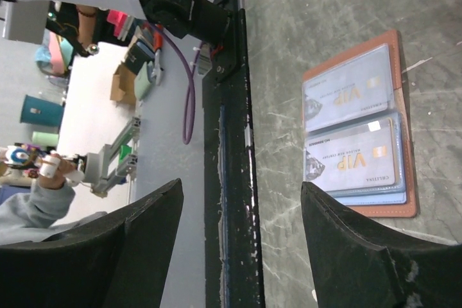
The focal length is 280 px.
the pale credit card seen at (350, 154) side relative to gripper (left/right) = right
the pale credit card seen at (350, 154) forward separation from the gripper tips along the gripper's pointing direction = 7.3 centimeters
